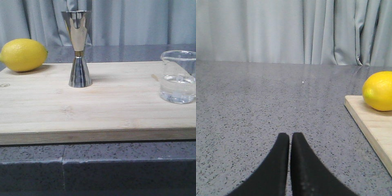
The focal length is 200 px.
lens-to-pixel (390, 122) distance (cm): 31.0
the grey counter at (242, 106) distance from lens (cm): 38.0
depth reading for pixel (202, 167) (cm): 23.3
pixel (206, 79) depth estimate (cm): 51.0
